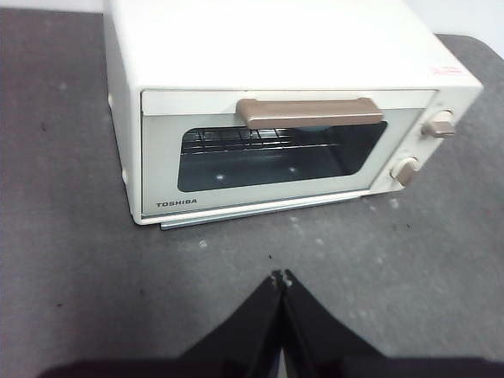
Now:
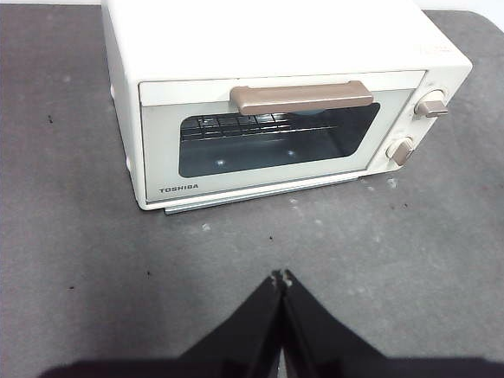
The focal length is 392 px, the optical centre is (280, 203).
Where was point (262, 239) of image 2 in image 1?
[262, 258]
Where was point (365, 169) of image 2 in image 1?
[369, 188]
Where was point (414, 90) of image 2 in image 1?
[423, 110]
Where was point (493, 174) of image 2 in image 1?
[494, 197]
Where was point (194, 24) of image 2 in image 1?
[201, 34]
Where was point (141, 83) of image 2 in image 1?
[144, 91]
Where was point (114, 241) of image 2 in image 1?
[106, 257]
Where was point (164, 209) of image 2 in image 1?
[159, 224]
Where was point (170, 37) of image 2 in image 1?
[175, 46]
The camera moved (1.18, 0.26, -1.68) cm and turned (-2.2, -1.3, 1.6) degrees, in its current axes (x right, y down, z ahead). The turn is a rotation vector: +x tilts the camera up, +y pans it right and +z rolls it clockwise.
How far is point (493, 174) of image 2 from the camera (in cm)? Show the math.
Match in image 1: (494, 197)
Lens distortion: small
Without the rotation = (494, 197) rotated by (2.2, 1.3, -1.6) degrees = (506, 176)
Parallax in x = 506 - 493 = 13 px
Pixels from centre = 506 - 280 = 226 px
Depth = (focal length * move right - pixels from centre * move ahead) / parallax = (392 * 1.18 - 226 * (-1.68)) / 13 = (462.56 - (-379.68)) / 13 = 842.24 / 13 = 64.8 cm
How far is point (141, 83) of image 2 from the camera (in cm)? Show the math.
Match in image 1: (144, 91)
Lens distortion: small
Without the rotation = (144, 91) rotated by (2.2, 1.3, -1.6) degrees = (149, 79)
Parallax in x = 149 - 141 = 8 px, too small to triangulate
Depth by eye ~ 30.4 cm
